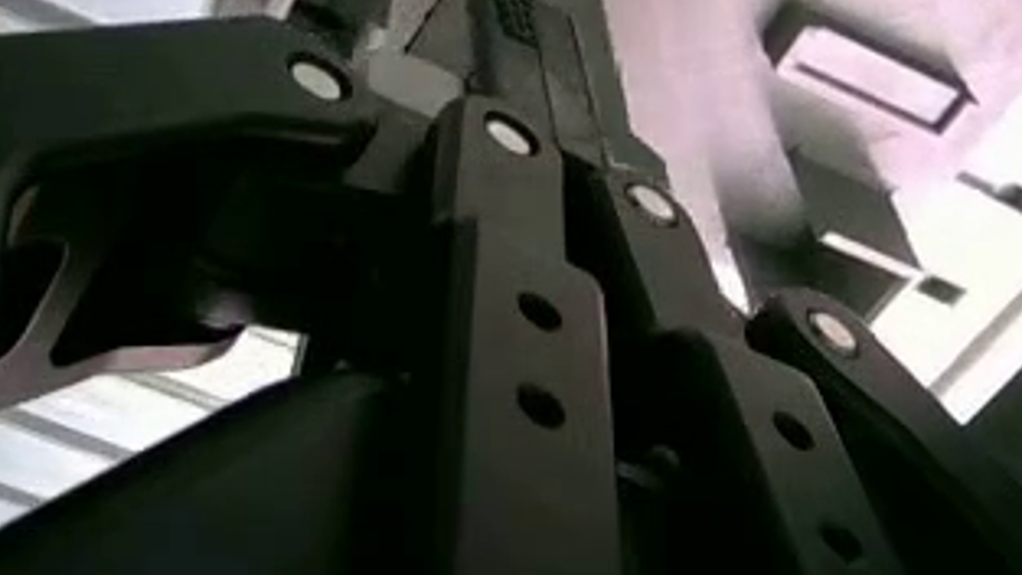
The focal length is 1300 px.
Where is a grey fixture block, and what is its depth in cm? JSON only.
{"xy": [821, 57], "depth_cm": 35.4}
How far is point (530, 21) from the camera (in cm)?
16.2
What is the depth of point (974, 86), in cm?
36.9
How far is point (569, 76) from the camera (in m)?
0.156
